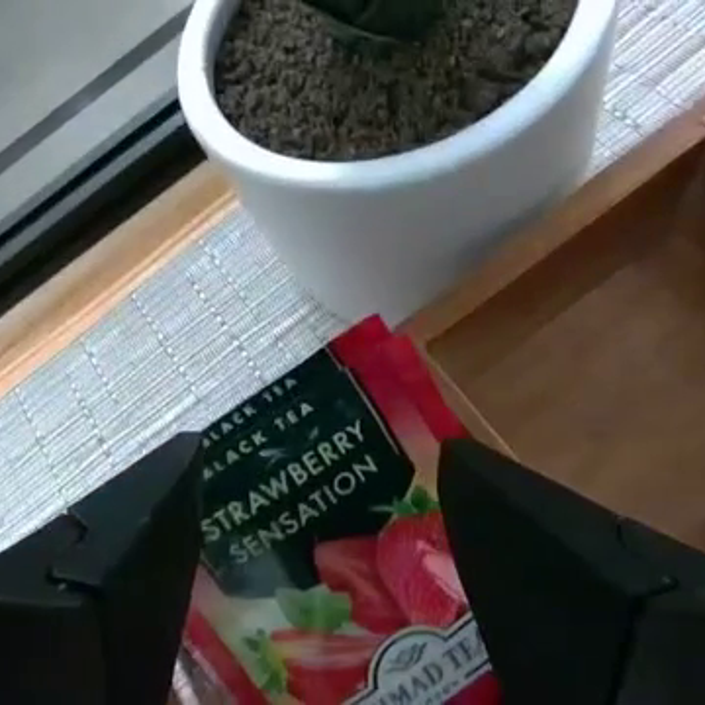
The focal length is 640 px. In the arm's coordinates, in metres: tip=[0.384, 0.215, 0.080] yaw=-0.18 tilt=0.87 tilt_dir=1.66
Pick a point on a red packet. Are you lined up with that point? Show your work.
Red packet: pixel (333, 519)
Going straight down, the gripper lands at: (345, 483)
Error right in the image ≈ -0.003 m
Error up in the image ≈ -0.007 m
Image right, in the arm's axes = (cos(yaw), sin(yaw)) = (cos(-0.18), sin(-0.18)) = (0.984, -0.179)
Image up, in the arm's axes = (-sin(yaw), cos(yaw)) = (0.179, 0.984)
Move = error right × image right + error up × image up = -0.003 × (0.984, -0.179) + (-0.007) × (0.179, 0.984) = (-0.004, -0.006) m
New position = tip + move = (0.384, 0.215) + (-0.004, -0.006) = (0.380, 0.209) m
Length of the move = √((-0.004)² + (-0.006)²) = 0.007 m
Lined up (within 0.02 m)? 0.007 < 0.02, so yes
